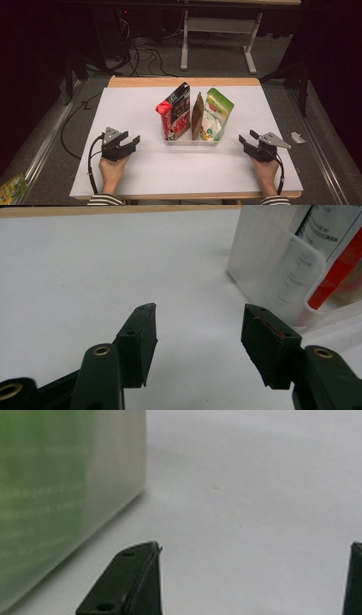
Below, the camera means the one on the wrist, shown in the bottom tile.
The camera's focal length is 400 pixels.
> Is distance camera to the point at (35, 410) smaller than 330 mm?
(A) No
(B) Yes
(B) Yes
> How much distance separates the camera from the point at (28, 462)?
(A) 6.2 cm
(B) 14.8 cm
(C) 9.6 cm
(B) 14.8 cm
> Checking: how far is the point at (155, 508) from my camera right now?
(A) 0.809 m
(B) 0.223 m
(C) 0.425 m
(B) 0.223 m
